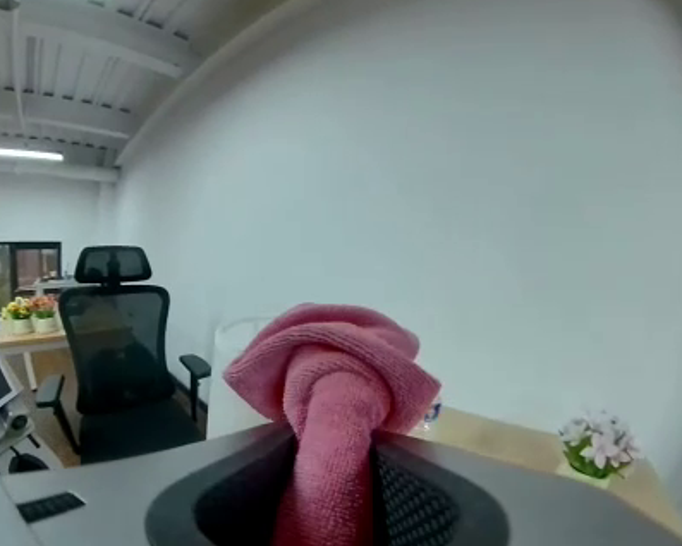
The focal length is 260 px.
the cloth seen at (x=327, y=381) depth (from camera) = 10 centimeters
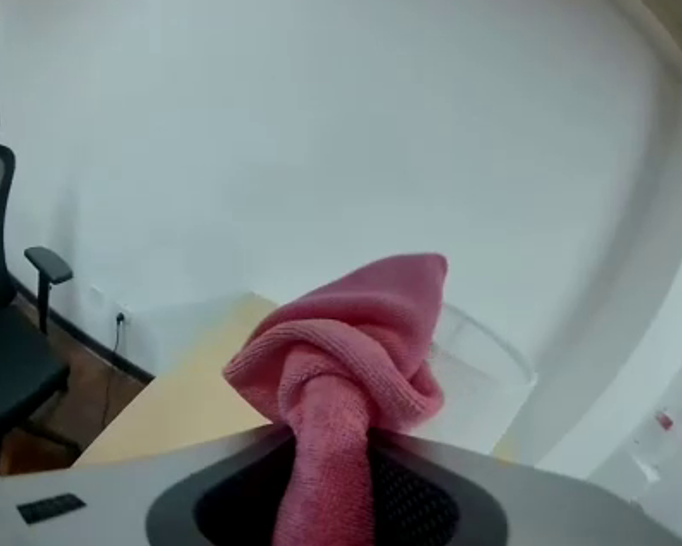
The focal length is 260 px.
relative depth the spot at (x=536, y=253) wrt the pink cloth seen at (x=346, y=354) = 73 centimeters
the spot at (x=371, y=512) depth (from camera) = 7 centimeters
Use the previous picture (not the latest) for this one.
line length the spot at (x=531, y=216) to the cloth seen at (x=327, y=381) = 85 centimeters
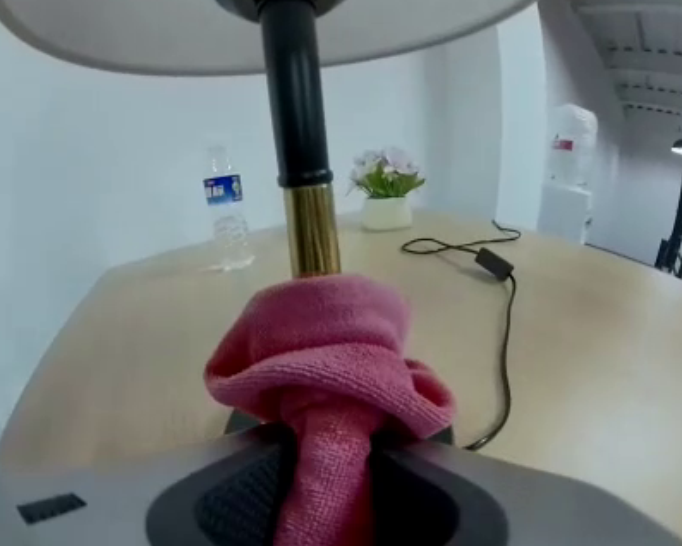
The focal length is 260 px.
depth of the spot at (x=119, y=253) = 58 centimeters
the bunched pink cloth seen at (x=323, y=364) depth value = 9 centimeters
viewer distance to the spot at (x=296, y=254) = 10 centimeters
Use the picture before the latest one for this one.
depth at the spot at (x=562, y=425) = 78 centimeters
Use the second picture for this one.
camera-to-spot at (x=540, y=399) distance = 93 centimeters
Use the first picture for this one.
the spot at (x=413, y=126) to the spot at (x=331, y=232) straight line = 52 centimeters
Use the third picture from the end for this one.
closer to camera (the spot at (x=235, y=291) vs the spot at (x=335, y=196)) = the spot at (x=335, y=196)
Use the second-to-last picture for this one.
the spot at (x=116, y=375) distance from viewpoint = 102 centimeters
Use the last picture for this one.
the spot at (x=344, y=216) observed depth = 84 centimeters
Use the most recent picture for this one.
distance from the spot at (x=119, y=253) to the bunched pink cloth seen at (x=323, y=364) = 78 centimeters
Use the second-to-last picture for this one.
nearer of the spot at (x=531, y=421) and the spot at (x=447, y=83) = the spot at (x=447, y=83)
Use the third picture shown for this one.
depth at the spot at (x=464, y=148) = 103 centimeters
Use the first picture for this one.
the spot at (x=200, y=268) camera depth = 160 centimeters
